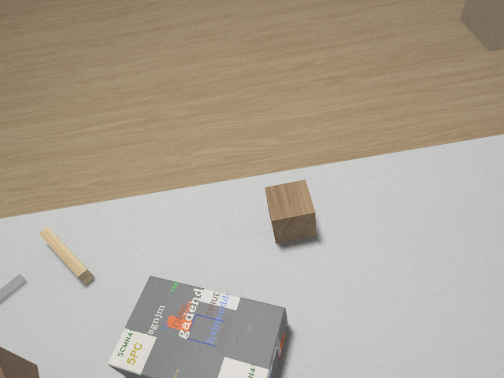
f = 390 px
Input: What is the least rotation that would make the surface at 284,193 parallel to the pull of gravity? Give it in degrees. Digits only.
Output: 90
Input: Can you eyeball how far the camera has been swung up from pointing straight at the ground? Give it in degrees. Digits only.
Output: 39
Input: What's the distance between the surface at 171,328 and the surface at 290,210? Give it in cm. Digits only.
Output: 13.2
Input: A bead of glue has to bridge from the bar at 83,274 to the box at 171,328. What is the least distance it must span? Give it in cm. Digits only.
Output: 6.9
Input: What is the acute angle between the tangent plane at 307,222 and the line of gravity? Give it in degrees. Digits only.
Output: 0
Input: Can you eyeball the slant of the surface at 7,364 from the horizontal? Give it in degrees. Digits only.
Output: 90
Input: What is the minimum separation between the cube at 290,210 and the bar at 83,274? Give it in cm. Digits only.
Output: 16.8
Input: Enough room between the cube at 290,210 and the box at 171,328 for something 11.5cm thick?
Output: No
